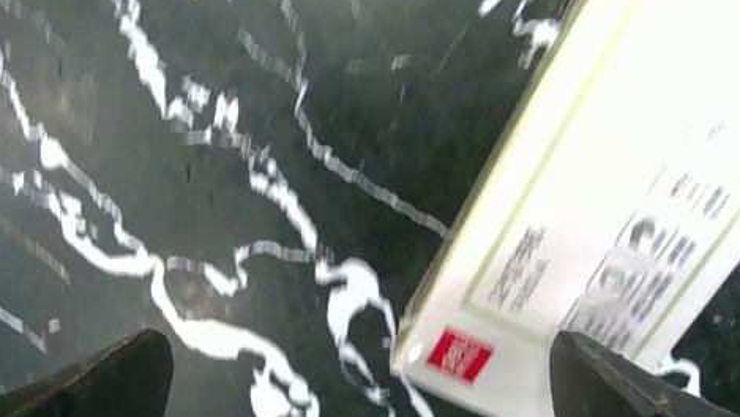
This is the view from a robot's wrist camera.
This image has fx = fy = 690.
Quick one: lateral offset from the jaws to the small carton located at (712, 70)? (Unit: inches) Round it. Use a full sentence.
Centering the tool tip on the small carton located at (712, 70) calls for a sideways translation of 3 in right.
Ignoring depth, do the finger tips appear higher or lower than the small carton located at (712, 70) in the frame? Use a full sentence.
In the frame, the finger tips appear lower than the small carton located at (712, 70).
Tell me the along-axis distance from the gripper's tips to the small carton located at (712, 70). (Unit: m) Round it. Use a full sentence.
The approach depth from the fingertips to the small carton located at (712, 70) is about 0.03 m.
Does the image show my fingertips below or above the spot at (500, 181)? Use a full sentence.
The fingertips appear below the spot at (500, 181) in the image.
